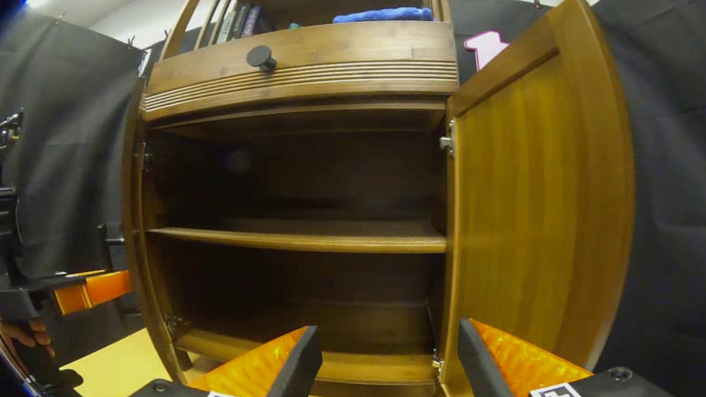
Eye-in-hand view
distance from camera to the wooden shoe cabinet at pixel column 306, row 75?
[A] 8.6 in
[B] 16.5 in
[B]
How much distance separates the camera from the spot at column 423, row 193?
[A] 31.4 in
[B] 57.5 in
[A]
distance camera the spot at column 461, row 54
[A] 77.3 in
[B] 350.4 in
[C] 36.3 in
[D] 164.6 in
[C]
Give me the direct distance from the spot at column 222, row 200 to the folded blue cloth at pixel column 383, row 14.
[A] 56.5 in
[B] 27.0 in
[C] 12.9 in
[B]
